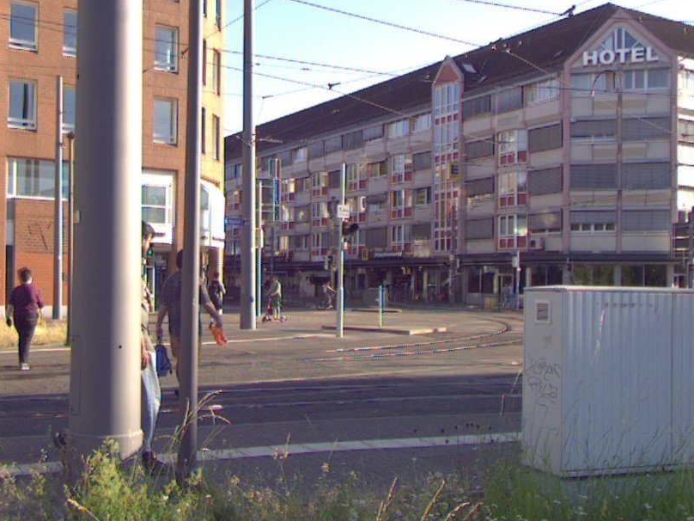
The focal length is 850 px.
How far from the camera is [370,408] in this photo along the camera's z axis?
9133mm

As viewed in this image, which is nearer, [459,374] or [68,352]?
[68,352]

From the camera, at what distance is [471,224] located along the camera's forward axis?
6877 centimetres

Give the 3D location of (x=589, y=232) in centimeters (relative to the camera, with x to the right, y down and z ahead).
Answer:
(1621, -183, 6101)

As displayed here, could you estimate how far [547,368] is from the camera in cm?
527

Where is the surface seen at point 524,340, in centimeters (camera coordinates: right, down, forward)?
(106, 47, 544)

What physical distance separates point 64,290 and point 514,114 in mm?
63023

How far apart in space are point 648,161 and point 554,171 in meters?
5.87

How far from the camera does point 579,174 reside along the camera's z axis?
6110cm

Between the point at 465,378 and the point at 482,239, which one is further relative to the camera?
the point at 482,239

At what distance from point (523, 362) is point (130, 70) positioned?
9.51 ft

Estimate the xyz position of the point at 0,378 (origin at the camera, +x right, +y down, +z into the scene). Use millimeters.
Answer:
(-4687, 1542, 10882)

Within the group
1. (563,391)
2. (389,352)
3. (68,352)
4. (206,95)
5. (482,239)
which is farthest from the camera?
(482,239)

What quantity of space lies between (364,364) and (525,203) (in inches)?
2039

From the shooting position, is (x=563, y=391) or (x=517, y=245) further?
(x=517, y=245)

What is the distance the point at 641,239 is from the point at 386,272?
24.1 metres

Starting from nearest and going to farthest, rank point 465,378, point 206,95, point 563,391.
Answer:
point 563,391 < point 465,378 < point 206,95

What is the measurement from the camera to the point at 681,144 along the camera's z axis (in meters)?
62.0

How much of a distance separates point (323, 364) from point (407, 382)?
7.82 ft

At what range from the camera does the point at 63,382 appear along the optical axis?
415cm

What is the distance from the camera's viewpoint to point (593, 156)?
6092 centimetres

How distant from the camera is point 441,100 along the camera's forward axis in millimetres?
71514

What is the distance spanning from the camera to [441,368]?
13.8m
